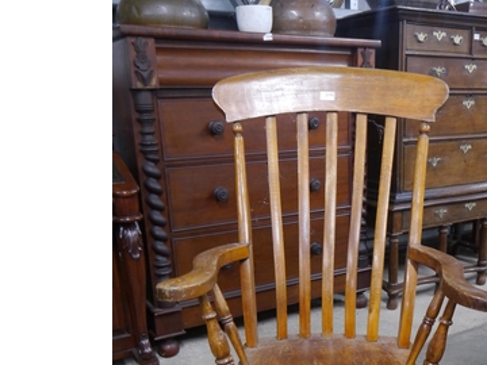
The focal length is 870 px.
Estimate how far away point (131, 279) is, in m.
2.944
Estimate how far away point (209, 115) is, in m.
3.078
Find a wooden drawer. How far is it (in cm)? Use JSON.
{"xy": [217, 134], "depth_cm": 311.6}
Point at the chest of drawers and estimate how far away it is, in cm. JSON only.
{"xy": [204, 150], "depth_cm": 310.8}
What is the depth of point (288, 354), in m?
2.278
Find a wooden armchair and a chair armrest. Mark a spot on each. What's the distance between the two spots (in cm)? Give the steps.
Wooden armchair: at (323, 356), depth ≈ 227.0 cm
Chair armrest: at (202, 273), depth ≈ 200.0 cm
Difference across the image ≈ 34.4 cm
Depth difference = 227.0 - 200.0 = 27.0 cm
Straight-line distance = √(difference across the image² + depth difference²) = √(34.4² + 27.0²) = 43.7 cm
